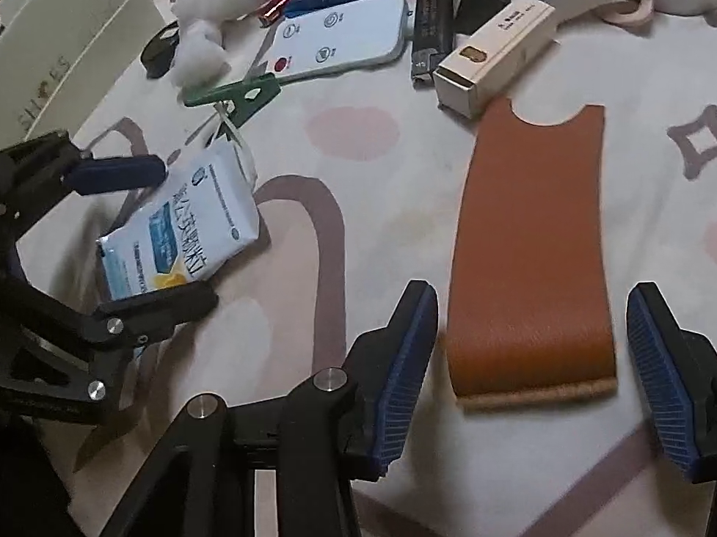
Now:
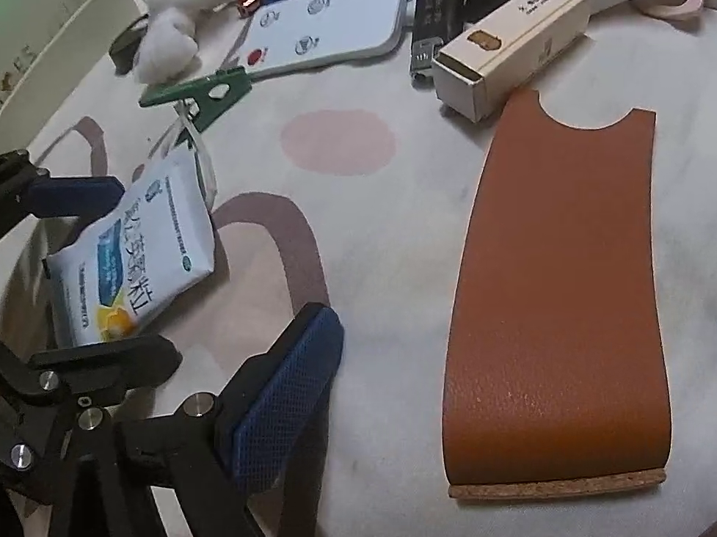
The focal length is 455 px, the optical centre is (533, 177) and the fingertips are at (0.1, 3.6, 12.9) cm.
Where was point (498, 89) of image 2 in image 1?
[485, 93]
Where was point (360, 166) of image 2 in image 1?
[374, 151]
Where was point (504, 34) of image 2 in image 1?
[488, 48]
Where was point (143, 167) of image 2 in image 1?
[180, 152]
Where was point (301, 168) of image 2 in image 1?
[326, 154]
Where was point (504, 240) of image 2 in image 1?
[484, 204]
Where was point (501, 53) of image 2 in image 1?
[487, 64]
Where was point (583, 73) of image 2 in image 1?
[551, 73]
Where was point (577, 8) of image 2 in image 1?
[545, 22]
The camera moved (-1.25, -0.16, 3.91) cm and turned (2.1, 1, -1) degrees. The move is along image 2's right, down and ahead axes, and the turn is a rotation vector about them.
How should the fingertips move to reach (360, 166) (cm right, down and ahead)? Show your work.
In image 1: (374, 151)
Lens distortion: small
Without the rotation = (374, 151) rotated by (-2.1, -1, 1) degrees = (366, 165)
Parallax in x = 366 − 360 = 6 px, too small to triangulate
Depth by eye ≈ 13.4 cm
Right of the camera ≈ -5.4 cm
Down from the camera ≈ -0.4 cm
Offset = (right, down, depth) − fingertips = (-5.4, -0.4, 13.4) − (0.1, 3.6, 12.9) = (-5.5, -4.0, 0.5) cm
Would the fingertips close on that exact spot? no
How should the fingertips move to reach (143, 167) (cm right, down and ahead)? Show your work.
In image 1: (180, 152)
Lens distortion: too large to triangulate
Depth by eye ≈ 14.9 cm
Right of the camera ≈ -17.7 cm
Down from the camera ≈ -0.5 cm
Offset = (right, down, depth) − fingertips = (-17.7, -0.5, 14.9) − (0.1, 3.6, 12.9) = (-17.8, -4.1, 2.0) cm
Would the fingertips close on that exact spot? no
